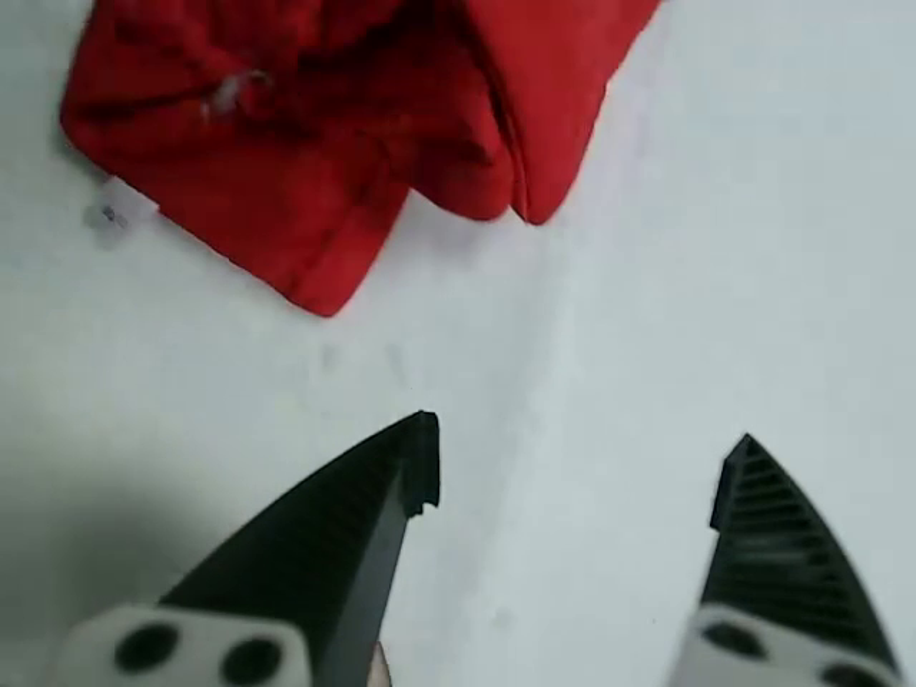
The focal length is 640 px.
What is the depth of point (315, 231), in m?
0.212
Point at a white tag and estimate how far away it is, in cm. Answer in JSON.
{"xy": [108, 215], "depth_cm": 20.8}
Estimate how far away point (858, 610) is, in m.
0.081
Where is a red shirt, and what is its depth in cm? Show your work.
Pixel: (358, 113)
Endpoints: (89, 158), (581, 158)
Size in pixels = 581 - 89 = 492 px
True size ≈ 15.2 cm
Distance = focal length * true size / size in pixels = 640 * 15.2 / 492 = 19.8 cm
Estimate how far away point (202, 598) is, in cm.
8.2
